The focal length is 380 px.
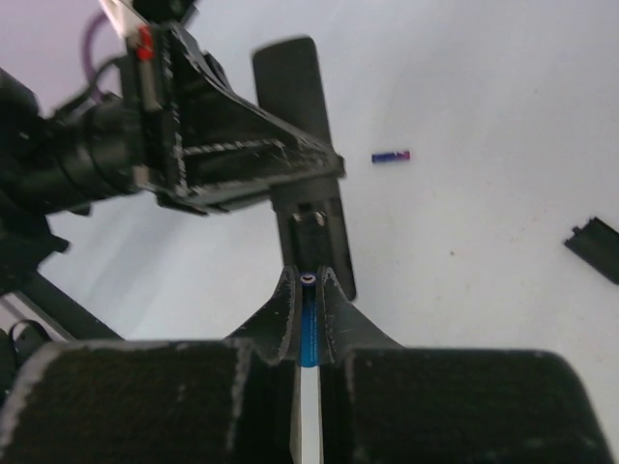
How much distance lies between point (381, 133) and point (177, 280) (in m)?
0.294

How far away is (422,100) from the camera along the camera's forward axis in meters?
0.449

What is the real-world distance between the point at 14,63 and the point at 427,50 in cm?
56.7

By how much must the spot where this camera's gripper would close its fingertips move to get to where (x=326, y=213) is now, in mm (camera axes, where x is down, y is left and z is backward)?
(-29, -8, -60)

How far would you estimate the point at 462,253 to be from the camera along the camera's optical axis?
1.200 feet

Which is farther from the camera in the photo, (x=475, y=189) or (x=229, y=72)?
(x=229, y=72)

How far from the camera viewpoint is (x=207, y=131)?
204mm

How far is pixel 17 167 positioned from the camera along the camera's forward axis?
0.734 feet

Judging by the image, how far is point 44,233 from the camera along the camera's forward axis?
254 millimetres

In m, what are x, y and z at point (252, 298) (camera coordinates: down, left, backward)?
(0.068, 0.065, -0.405)

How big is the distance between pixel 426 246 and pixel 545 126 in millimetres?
184

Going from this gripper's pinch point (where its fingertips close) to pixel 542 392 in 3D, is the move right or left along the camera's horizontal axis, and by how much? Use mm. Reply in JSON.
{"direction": "right", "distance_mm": 21}

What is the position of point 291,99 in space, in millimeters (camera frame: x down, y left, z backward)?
(-75, 12, -210)

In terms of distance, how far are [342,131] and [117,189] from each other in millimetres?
294

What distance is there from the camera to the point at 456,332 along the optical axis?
1.123ft

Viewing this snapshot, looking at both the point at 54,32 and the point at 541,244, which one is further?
the point at 54,32

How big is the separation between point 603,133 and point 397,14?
0.980 feet

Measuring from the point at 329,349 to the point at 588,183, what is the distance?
0.394 m

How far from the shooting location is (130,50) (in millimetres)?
205

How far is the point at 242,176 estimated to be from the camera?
0.201 m

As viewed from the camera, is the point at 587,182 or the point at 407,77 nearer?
the point at 587,182

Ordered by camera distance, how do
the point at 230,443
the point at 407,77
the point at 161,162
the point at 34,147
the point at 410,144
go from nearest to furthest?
the point at 230,443 < the point at 161,162 < the point at 34,147 < the point at 410,144 < the point at 407,77

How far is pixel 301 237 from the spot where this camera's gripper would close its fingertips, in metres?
0.063

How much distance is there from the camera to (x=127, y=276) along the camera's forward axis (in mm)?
461

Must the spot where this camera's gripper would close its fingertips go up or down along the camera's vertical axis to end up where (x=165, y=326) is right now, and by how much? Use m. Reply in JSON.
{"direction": "down", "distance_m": 0.086}

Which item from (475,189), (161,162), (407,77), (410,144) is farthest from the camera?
(407,77)

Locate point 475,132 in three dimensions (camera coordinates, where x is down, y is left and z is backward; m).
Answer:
(-0.112, -0.178, -0.414)
